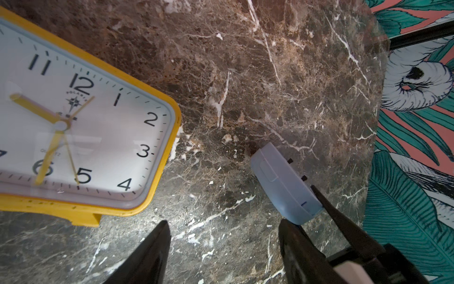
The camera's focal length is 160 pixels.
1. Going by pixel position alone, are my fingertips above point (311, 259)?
Yes.
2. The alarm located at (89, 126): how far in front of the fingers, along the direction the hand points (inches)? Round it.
Still 2 inches.
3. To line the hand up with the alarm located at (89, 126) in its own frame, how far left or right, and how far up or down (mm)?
It's 99 millimetres to the left and 42 millimetres up.
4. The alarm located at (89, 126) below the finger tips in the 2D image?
No.
